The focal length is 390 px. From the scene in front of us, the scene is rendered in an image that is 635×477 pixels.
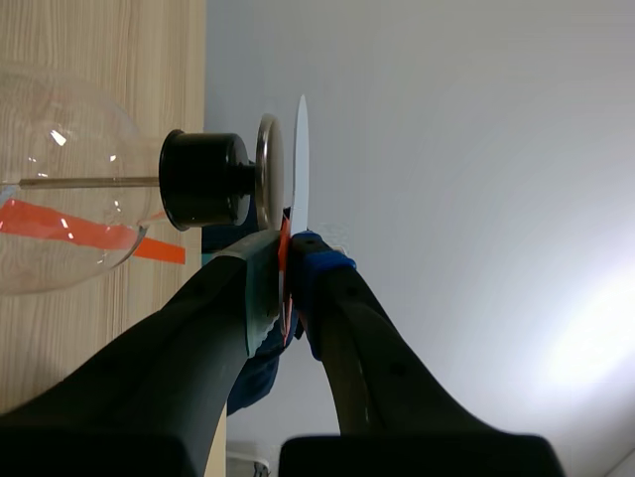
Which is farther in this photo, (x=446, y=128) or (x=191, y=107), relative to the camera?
(x=446, y=128)

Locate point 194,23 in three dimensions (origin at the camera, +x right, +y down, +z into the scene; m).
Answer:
(-0.176, -0.291, 0.526)

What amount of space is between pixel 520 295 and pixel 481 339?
233 mm

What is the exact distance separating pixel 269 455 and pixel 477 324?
4.203 feet

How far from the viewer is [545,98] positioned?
0.945 meters

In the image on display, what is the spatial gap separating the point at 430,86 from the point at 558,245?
0.649 metres

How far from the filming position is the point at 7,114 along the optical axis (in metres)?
0.211

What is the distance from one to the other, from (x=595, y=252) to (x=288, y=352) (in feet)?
3.560

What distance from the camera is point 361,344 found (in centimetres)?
7.1

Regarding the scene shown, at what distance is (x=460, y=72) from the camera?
2.990ft

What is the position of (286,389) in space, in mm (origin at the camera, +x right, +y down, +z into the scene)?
(-156, 638, 1617)

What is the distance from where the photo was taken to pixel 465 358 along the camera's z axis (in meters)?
1.478

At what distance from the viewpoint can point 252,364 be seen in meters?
0.593

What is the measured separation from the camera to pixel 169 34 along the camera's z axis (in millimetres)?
433

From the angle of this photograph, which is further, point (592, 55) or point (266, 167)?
point (592, 55)

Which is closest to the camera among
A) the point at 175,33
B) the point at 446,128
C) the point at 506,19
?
the point at 175,33

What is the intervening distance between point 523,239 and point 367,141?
0.575 meters

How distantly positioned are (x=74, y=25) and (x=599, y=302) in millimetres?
1556

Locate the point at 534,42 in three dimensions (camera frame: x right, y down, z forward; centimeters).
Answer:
(48.2, -44.3, 87.6)

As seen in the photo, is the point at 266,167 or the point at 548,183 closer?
the point at 266,167

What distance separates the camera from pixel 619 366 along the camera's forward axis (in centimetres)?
149.1

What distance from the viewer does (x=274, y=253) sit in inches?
4.55

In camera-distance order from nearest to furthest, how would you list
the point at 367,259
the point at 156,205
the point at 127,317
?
the point at 156,205 < the point at 127,317 < the point at 367,259
